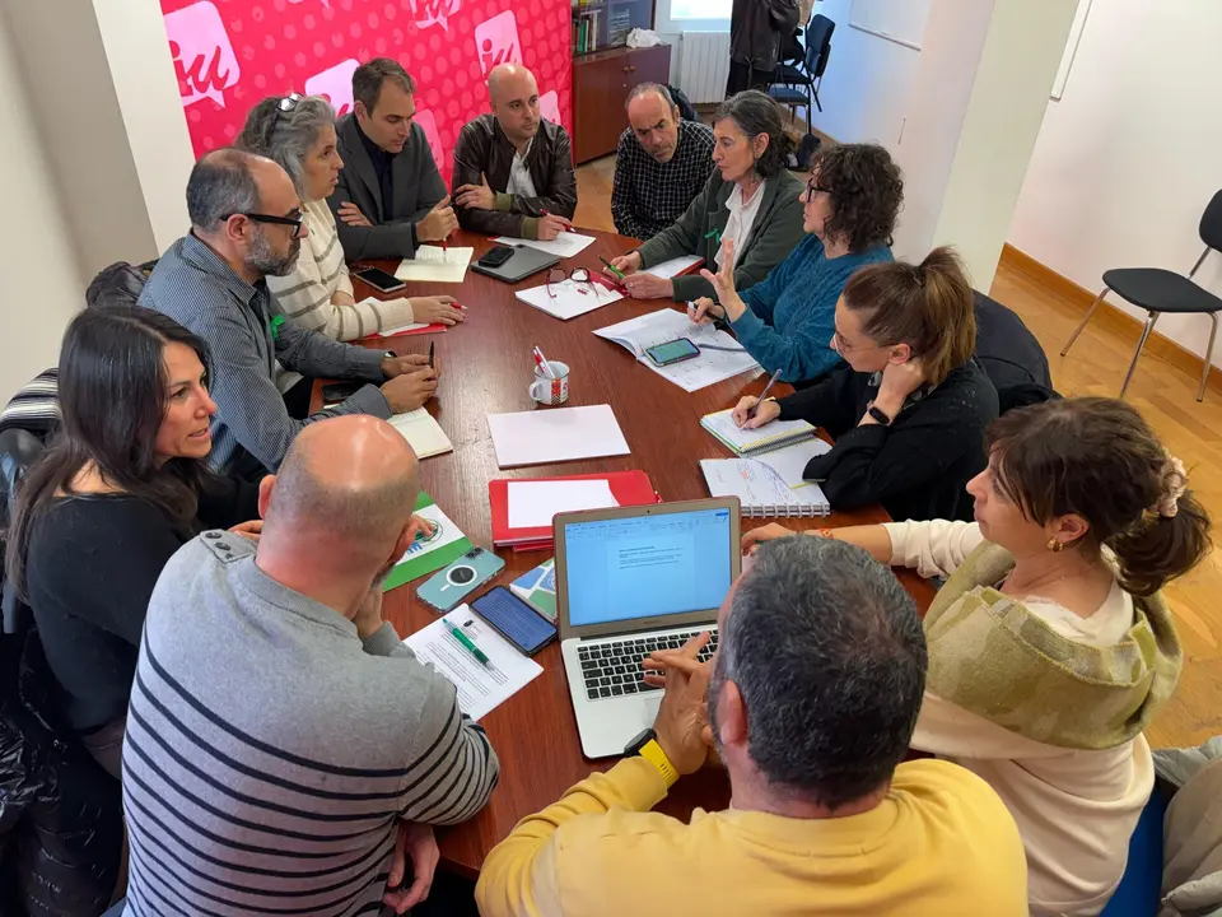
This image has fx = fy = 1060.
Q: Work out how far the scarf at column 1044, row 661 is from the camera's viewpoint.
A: It's 149.8 centimetres away.
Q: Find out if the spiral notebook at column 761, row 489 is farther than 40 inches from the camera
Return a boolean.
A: True
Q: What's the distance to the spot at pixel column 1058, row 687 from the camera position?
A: That's 149.8 centimetres.
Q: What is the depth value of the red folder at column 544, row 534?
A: It's 204.2 centimetres away.
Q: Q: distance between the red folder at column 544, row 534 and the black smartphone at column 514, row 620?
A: About 24.0 centimetres, straight-line.
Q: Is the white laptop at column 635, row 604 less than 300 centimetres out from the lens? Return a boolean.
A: True
